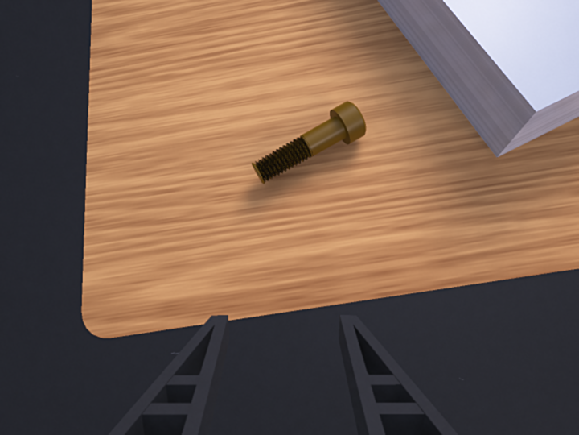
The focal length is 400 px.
depth reading for the bolt at (314, 141):
15.5 cm
the spot at (166, 96) range from camera:
18.4 cm
camera range gap the spot at (27, 211) over the spot at (71, 391):
2.5 cm
the bolt at (314, 141) to the spot at (166, 96) straight line:
7.6 cm
depth of the spot at (137, 323):
15.2 cm
the spot at (129, 40) camera range:
19.6 cm
